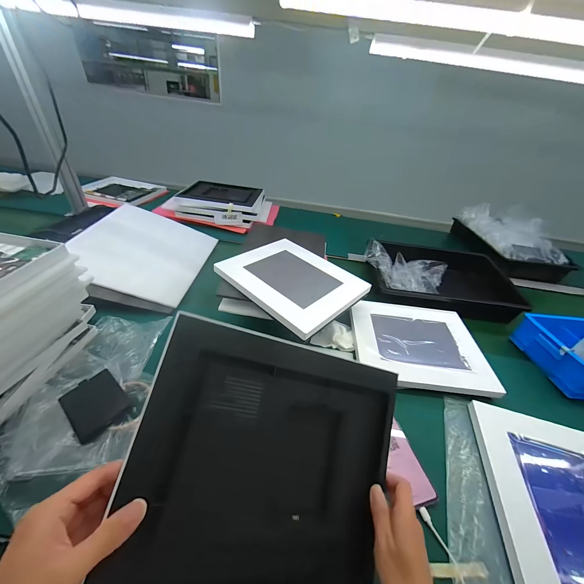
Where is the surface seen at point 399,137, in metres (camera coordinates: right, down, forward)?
(0.518, -0.741, 1.253)

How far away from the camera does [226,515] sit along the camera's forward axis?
267 mm

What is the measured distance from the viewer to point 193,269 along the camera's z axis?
0.776m

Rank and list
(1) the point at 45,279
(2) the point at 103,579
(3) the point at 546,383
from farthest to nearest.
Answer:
(3) the point at 546,383 > (1) the point at 45,279 > (2) the point at 103,579

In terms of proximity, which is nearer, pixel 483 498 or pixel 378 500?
pixel 378 500

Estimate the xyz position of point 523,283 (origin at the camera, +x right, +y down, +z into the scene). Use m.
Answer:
(0.906, -0.033, 1.019)

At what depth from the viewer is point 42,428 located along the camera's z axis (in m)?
0.418

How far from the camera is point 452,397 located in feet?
1.762

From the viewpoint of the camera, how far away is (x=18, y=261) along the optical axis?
412 millimetres

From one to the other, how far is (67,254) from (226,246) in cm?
51.5

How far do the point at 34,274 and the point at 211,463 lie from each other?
1.300 feet

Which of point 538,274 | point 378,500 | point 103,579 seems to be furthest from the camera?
point 538,274

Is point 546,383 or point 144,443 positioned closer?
point 144,443

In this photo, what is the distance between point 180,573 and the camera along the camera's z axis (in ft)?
0.761

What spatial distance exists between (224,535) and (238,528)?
0.014 metres

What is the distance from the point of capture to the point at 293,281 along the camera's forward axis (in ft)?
2.059

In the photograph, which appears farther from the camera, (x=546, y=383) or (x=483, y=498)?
(x=546, y=383)

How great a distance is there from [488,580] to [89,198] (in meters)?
1.473

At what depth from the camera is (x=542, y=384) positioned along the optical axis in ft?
2.016

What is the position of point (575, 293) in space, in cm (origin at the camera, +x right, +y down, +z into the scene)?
(103.2, 0.7, 95.2)

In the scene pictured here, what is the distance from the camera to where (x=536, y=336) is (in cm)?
63.6

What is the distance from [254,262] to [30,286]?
0.412 meters

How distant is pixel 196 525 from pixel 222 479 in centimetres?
4.1
